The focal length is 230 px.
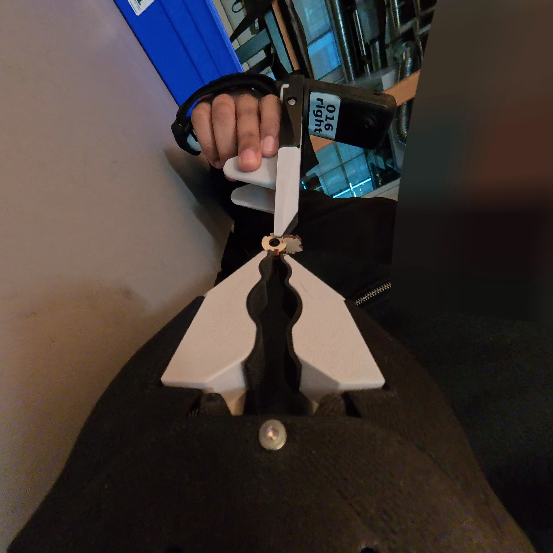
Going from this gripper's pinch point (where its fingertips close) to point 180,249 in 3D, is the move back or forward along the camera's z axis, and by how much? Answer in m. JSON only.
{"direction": "forward", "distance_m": 0.056}

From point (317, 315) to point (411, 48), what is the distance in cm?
444.2

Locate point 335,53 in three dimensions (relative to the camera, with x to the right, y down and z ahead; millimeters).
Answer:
(1244, -4689, 4877)

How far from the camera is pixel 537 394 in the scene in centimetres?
16.5

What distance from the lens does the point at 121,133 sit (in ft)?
0.652

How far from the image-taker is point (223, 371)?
67 millimetres

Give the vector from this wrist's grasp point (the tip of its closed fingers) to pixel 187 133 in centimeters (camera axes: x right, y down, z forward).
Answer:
(-8.2, -11.6, 6.0)

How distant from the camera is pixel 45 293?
10.3 centimetres

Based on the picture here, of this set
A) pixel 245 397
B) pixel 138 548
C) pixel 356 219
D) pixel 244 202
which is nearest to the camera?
pixel 138 548

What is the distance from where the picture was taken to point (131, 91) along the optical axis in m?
0.241

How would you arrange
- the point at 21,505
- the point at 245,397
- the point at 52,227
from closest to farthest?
the point at 21,505 < the point at 52,227 < the point at 245,397

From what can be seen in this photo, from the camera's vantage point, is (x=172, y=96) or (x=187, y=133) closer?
(x=187, y=133)

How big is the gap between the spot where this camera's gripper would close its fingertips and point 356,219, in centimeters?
20.6

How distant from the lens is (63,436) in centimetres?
9.0

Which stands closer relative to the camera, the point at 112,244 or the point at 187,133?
the point at 112,244

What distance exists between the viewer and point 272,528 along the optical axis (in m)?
0.038

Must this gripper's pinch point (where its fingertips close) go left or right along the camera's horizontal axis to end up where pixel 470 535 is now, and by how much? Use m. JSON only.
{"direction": "right", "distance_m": 0.032}

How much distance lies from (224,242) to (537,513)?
331 mm

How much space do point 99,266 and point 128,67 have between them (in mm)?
261

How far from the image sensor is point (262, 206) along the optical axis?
19.2 centimetres

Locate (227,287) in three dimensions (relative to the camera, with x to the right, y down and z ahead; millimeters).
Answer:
(-21, 5, 101)

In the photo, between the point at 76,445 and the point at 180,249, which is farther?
the point at 180,249

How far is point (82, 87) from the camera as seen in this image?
176mm

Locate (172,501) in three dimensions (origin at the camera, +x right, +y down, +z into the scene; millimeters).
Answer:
(-19, 40, 41)

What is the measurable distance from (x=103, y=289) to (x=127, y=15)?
38.5 centimetres

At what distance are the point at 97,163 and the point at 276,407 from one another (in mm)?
222

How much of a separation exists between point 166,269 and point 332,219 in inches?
9.13
